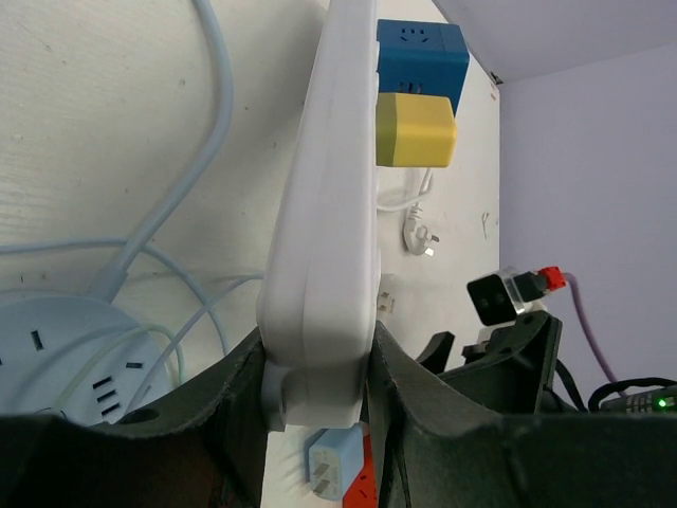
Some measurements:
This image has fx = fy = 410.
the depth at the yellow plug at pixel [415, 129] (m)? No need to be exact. 0.22
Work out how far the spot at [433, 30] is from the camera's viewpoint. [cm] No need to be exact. 28
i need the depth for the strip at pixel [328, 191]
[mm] 128
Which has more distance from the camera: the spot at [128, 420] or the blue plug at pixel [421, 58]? blue plug at pixel [421, 58]
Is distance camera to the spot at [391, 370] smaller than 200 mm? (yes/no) yes
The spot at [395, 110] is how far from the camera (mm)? 220
